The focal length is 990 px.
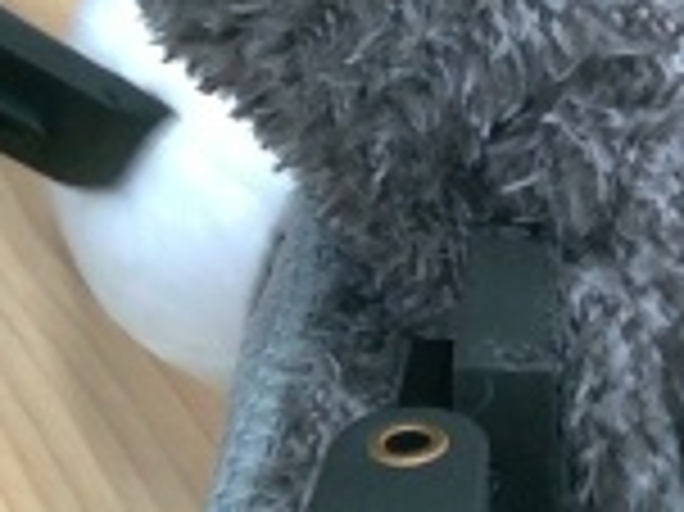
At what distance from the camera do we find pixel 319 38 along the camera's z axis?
0.307ft

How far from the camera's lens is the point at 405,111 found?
0.301 feet

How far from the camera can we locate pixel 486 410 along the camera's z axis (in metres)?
0.07

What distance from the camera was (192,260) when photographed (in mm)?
186

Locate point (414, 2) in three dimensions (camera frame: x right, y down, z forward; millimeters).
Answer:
(7, -23, 89)

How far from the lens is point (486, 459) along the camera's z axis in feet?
0.22

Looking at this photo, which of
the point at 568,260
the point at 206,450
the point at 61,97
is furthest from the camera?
the point at 206,450

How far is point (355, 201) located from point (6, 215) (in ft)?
0.67

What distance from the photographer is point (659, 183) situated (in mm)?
86

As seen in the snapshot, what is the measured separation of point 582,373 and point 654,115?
26 mm

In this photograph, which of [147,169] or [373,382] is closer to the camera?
[373,382]

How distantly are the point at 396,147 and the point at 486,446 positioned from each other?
0.03 meters

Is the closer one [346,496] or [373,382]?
[346,496]

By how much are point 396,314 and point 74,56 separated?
0.11 metres

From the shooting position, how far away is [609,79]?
0.09 meters

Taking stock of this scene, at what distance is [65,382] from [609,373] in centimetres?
19.8

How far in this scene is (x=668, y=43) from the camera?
8.9cm

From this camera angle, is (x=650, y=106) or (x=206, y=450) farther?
(x=206, y=450)

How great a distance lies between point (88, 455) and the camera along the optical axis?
0.25 metres

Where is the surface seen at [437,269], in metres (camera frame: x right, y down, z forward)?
(0.009, 0.001, 0.094)

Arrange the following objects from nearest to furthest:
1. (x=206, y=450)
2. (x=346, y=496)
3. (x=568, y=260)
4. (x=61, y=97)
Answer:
(x=346, y=496), (x=568, y=260), (x=61, y=97), (x=206, y=450)

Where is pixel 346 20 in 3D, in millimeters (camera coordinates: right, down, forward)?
(1, -22, 92)
